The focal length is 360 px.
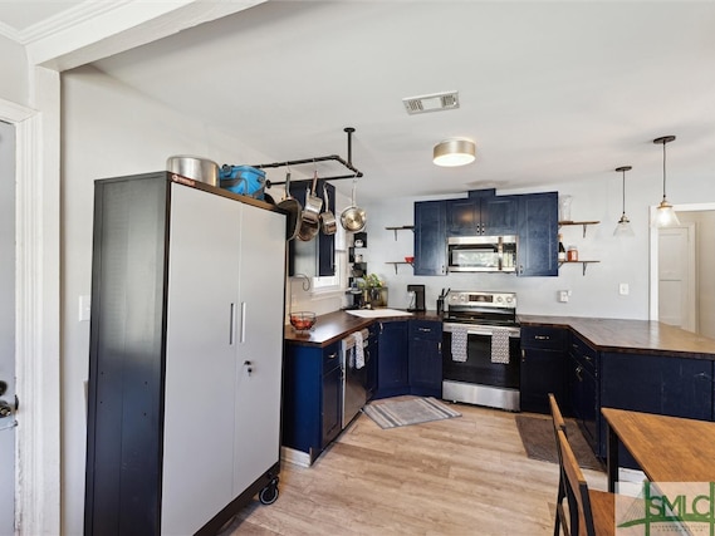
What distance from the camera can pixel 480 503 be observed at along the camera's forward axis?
228 cm

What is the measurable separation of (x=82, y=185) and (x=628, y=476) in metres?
3.83

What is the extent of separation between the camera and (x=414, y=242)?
4654 mm

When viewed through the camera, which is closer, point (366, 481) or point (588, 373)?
point (366, 481)

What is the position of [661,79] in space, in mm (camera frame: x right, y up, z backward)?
(1513, 941, -1882)

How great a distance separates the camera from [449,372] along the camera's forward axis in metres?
3.96

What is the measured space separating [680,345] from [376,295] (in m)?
2.91

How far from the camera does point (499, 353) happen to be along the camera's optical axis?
146 inches

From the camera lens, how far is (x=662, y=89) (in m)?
1.98

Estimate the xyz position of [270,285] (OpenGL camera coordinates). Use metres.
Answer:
(-0.54, -0.11, -2.24)

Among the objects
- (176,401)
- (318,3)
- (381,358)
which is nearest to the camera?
(318,3)

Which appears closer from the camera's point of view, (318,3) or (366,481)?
(318,3)

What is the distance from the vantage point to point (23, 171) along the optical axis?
1.46m

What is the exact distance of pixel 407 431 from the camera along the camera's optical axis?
10.7ft

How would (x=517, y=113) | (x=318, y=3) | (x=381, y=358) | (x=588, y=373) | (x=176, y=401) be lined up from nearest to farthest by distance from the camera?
(x=318, y=3), (x=176, y=401), (x=517, y=113), (x=588, y=373), (x=381, y=358)

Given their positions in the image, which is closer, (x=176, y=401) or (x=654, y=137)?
(x=176, y=401)

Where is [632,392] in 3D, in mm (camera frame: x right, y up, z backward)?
(1881, -853, -2577)

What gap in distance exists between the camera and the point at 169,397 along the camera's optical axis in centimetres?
154

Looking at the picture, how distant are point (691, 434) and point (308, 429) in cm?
211

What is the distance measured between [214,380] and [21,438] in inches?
30.9

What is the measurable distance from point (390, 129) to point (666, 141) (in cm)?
199

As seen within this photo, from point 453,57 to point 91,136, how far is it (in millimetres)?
1780

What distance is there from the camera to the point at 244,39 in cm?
154
